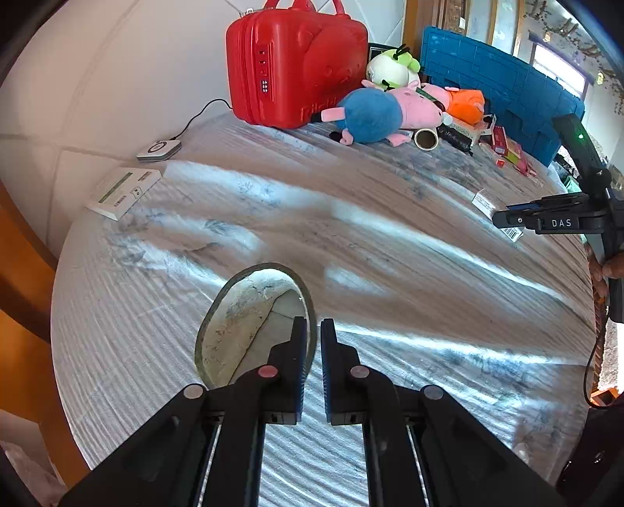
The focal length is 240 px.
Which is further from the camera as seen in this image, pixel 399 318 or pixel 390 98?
pixel 390 98

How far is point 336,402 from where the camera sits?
0.067 m

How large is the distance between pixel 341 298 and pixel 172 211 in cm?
22.4

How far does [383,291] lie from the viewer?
0.200 meters

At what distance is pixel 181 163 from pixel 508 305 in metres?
0.476

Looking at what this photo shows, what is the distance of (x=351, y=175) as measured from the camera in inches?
11.75

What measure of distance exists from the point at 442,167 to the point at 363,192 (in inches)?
7.24

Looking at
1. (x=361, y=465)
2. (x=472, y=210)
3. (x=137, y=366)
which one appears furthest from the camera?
(x=472, y=210)

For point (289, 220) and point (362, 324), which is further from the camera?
point (289, 220)

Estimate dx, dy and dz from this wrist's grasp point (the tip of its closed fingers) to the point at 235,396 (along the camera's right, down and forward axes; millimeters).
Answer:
(-23, 6, -68)

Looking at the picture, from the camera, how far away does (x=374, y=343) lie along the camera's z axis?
6.85 inches

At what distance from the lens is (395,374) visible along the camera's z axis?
160mm

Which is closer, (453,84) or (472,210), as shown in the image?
(472,210)

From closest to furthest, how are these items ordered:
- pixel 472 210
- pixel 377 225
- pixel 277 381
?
pixel 277 381, pixel 377 225, pixel 472 210

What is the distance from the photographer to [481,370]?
0.506ft

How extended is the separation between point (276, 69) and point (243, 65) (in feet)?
0.200

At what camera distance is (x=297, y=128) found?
390mm

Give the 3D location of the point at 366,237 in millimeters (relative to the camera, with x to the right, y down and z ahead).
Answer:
(56, -26, 236)

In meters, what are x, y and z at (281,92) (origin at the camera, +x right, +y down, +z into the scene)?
(-0.043, -0.258, 0.291)

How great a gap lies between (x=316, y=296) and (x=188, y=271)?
123 mm

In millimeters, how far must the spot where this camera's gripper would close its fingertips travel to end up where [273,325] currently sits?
57

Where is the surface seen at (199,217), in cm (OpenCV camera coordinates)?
(-12.5, -5.3, 24.8)

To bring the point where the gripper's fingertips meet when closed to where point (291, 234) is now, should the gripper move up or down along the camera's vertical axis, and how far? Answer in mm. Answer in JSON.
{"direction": "up", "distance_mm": 64}

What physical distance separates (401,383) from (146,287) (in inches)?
9.74

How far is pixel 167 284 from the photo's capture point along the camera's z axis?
20.1 cm

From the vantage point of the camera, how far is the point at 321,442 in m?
0.132

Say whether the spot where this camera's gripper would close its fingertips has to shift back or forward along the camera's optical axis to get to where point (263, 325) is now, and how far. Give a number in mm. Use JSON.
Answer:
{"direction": "forward", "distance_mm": 47}
